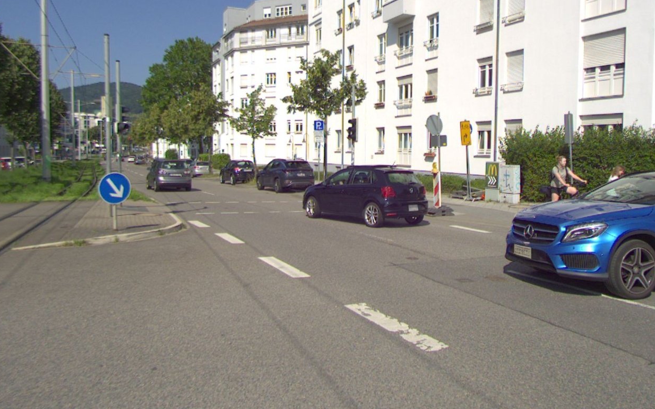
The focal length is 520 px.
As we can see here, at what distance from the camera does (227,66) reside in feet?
226

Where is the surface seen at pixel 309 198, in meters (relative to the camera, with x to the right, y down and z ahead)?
(-0.50, -0.17, 14.90)

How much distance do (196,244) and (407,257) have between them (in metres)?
3.66

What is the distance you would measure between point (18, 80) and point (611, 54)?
41.6m

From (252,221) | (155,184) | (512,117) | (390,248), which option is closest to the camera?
(390,248)

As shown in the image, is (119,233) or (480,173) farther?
(480,173)

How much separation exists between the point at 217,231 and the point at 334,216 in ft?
15.2

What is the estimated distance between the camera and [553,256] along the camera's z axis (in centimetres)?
649

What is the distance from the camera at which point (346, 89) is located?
2331cm

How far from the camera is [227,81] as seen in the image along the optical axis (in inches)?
2780

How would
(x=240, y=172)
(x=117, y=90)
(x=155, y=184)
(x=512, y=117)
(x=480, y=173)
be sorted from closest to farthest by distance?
1. (x=117, y=90)
2. (x=512, y=117)
3. (x=480, y=173)
4. (x=155, y=184)
5. (x=240, y=172)

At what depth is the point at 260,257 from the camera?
8274 mm

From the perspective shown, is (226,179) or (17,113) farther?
(17,113)

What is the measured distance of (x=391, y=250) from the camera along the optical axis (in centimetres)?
920

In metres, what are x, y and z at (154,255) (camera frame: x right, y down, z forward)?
(-2.67, 0.75, 8.26)

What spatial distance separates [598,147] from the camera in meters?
16.5

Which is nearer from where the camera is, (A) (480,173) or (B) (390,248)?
(B) (390,248)

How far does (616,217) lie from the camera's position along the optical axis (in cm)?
598

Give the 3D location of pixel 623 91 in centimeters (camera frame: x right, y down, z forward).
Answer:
(1021, -372, 1741)

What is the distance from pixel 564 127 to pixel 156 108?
66.4 metres

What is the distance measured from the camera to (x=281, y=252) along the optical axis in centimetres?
875

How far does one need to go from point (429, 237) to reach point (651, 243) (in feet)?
17.3

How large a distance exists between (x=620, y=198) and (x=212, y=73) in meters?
76.3
